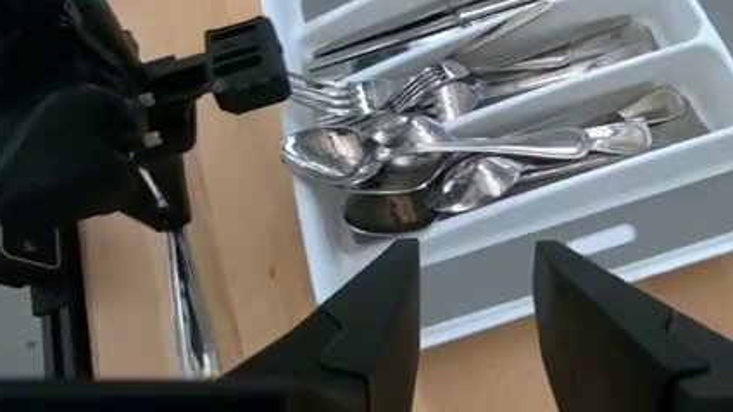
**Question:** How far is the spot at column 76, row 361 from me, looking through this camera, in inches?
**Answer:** roughly 15.0 inches

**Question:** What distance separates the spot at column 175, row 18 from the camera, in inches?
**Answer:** roughly 18.5 inches

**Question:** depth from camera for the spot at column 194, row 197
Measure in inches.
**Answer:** roughly 15.9 inches

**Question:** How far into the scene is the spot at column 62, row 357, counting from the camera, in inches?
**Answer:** roughly 15.1 inches

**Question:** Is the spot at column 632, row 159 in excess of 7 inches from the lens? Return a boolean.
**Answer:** true

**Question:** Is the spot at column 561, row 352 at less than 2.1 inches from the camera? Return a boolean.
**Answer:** false

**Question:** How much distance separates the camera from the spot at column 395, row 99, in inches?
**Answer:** roughly 14.2 inches

